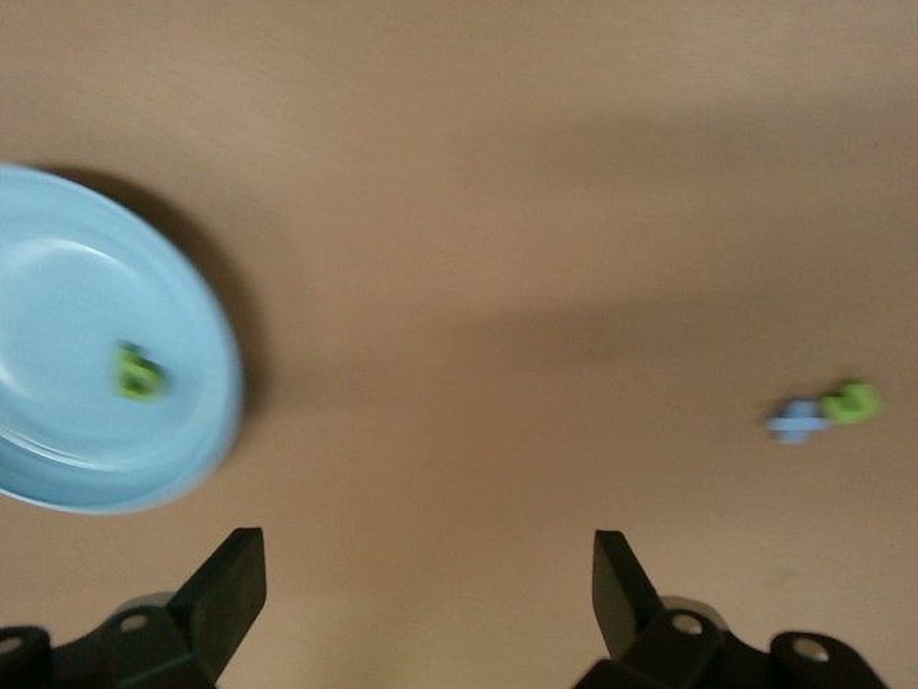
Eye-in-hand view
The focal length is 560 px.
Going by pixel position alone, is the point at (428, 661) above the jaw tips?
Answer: No.
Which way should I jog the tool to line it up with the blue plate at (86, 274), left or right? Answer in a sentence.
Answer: The side of the gripper that the blue plate at (86, 274) is on is the left.
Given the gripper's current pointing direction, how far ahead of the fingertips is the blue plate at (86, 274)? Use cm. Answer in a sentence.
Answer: In the pointing direction, the distance still to close between the jaws and the blue plate at (86, 274) is 14.4 centimetres.
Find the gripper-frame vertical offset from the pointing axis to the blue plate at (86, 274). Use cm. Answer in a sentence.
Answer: In the end effector frame, the vertical misalignment between the approach axis and the blue plate at (86, 274) is 9.1 centimetres up.
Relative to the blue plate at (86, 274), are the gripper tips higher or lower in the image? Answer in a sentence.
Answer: In the image, the gripper tips appear lower than the blue plate at (86, 274).
